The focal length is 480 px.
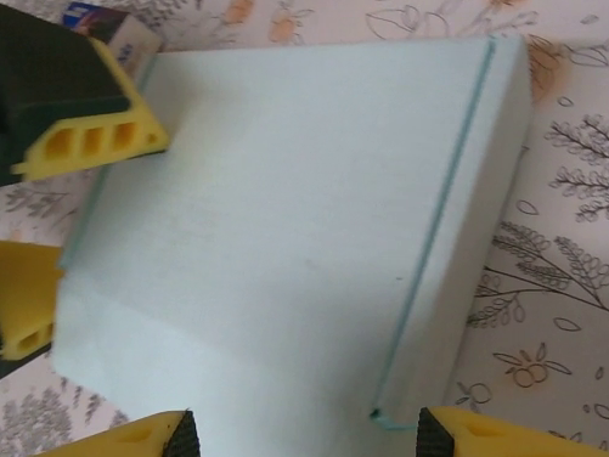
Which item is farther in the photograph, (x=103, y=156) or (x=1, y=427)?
(x=1, y=427)

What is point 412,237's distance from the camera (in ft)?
0.380

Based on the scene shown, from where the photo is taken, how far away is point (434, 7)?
19.0 cm

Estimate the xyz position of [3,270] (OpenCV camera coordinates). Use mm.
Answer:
(-125, 17, 194)

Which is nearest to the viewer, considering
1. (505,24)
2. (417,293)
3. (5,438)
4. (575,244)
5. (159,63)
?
(417,293)

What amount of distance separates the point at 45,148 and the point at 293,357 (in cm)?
9.1

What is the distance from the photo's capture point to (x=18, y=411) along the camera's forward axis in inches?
9.41

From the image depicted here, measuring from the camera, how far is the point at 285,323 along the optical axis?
12.8 cm

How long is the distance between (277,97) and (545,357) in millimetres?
111

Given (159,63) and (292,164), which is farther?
(159,63)

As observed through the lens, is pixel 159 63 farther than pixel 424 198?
Yes

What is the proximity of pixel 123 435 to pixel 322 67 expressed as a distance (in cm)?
11.6

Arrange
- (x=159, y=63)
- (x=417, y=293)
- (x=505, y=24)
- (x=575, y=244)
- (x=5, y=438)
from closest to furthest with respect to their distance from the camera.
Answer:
(x=417, y=293)
(x=575, y=244)
(x=505, y=24)
(x=159, y=63)
(x=5, y=438)

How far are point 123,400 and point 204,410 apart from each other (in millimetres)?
41

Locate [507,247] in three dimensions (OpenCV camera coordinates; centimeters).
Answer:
(6.2, 0.6, 14.5)

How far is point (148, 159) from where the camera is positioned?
0.595ft

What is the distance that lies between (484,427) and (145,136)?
13.6 centimetres

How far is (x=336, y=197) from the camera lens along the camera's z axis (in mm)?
131

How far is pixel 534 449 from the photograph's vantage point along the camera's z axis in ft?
0.230

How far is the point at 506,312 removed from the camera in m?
0.139

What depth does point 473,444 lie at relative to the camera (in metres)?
0.072

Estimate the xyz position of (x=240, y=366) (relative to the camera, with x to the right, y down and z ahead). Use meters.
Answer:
(-0.018, 0.039, 0.132)

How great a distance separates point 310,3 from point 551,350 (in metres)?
0.183
